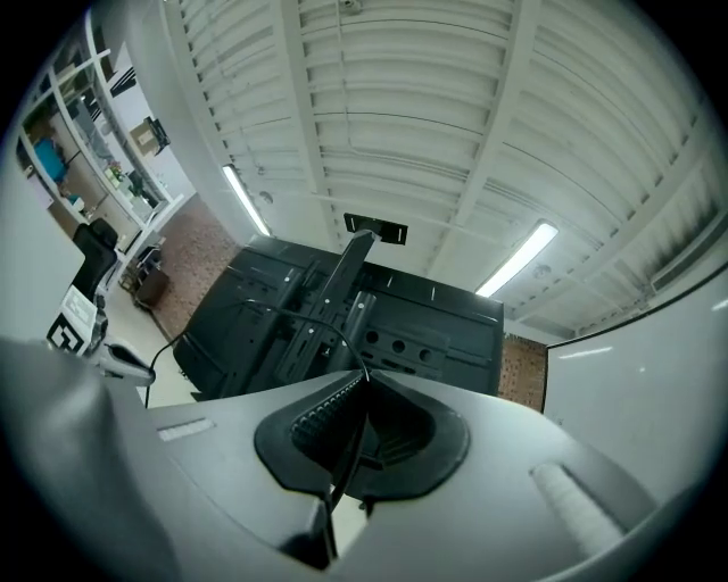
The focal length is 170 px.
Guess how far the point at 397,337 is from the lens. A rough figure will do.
about 40 centimeters

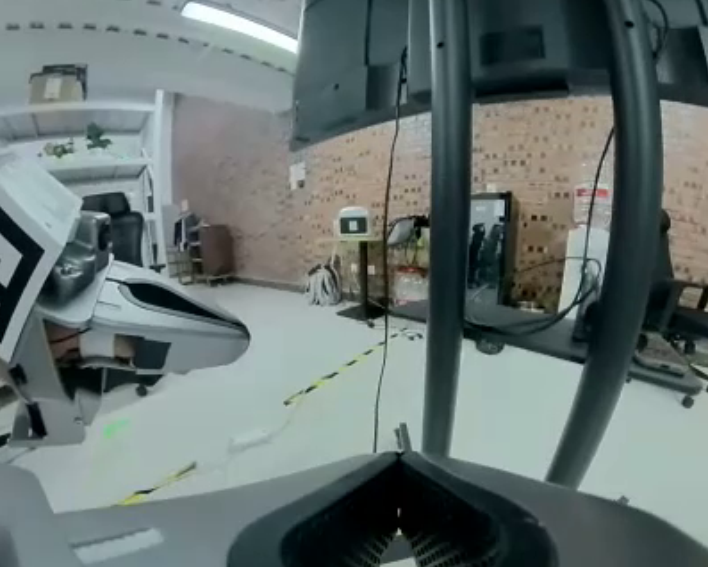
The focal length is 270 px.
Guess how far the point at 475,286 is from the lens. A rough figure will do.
about 176 centimeters

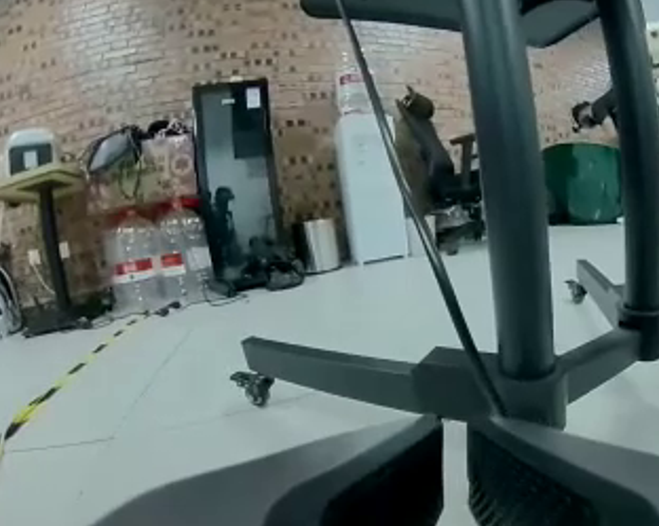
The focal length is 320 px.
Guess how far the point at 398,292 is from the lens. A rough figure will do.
about 110 centimeters

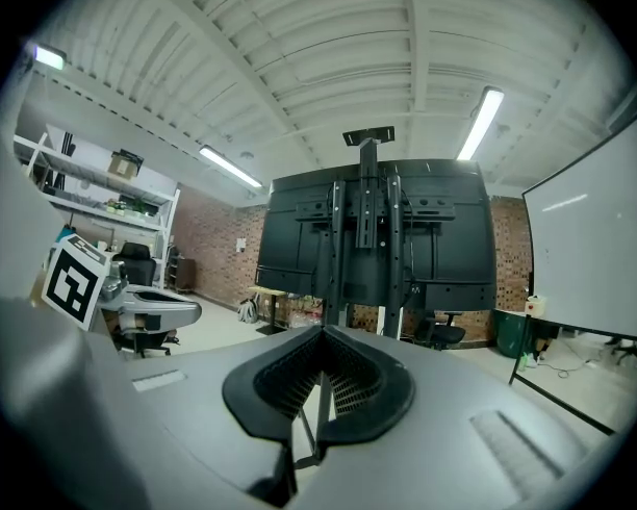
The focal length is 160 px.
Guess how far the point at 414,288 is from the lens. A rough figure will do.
about 54 centimeters

